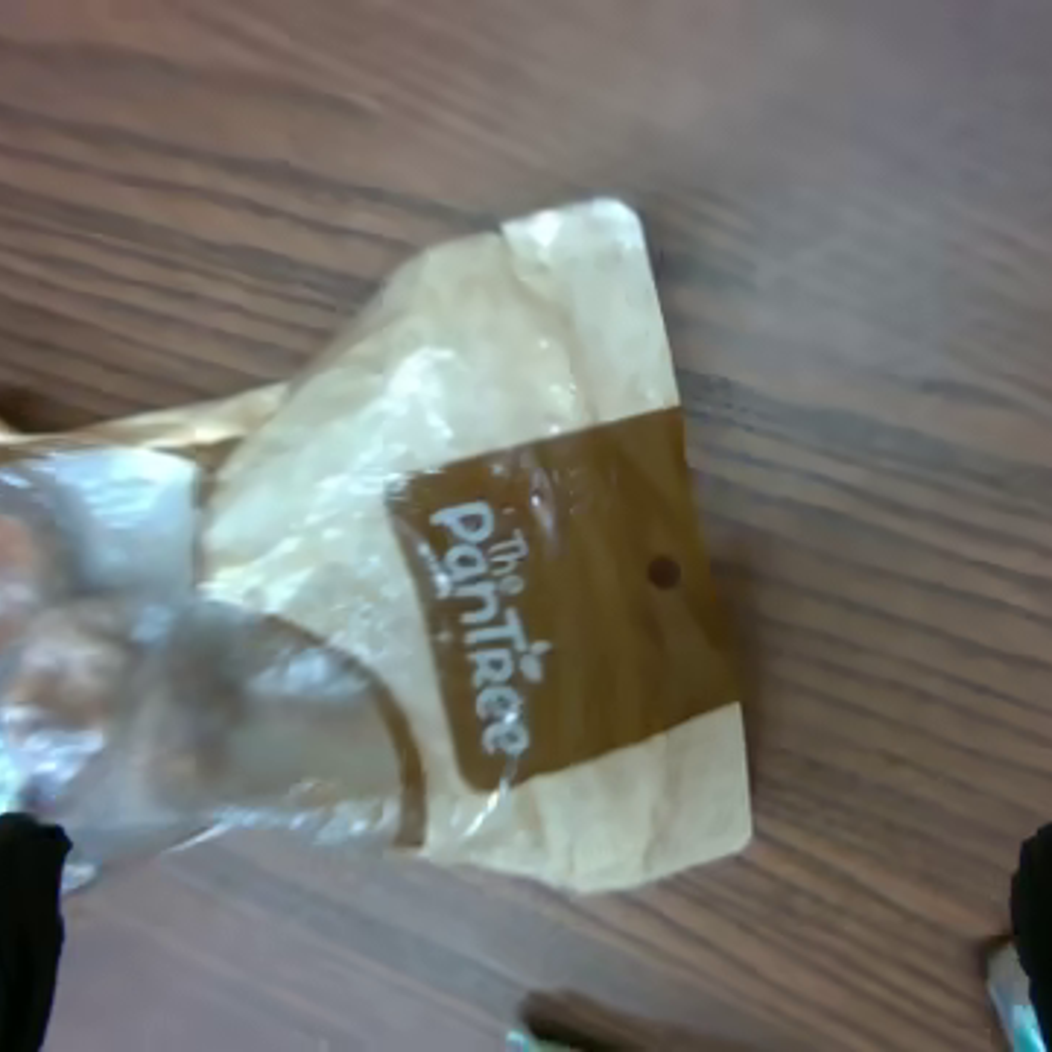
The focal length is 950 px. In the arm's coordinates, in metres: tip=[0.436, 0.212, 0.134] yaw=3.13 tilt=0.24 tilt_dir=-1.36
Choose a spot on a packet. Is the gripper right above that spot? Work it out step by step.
Packet: pixel (314, 609)
Going straight down, the gripper lands at: (591, 595)
Gap right in the picture ≈ -0.061 m
Gap up in the picture ≈ -0.006 m
Picture right, in the arm's axes = (cos(yaw), sin(yaw)) = (cos(3.13), sin(3.13)) = (-1.000, 0.012)
Picture up, in the arm's axes = (-sin(yaw), cos(yaw)) = (-0.012, -1.000)
Move = gap right × picture right + gap up × picture up = -0.061 × (-1.000, 0.012) + (-0.006) × (-0.012, -1.000) = (0.061, 0.005) m
New position = tip + move = (0.436, 0.212) + (0.061, 0.005) = (0.497, 0.217) m
Distance to move = √(0.061² + 0.005²) = 0.061 m
Lined up (within 0.02 m)? 0.061 ≥ 0.02, so no
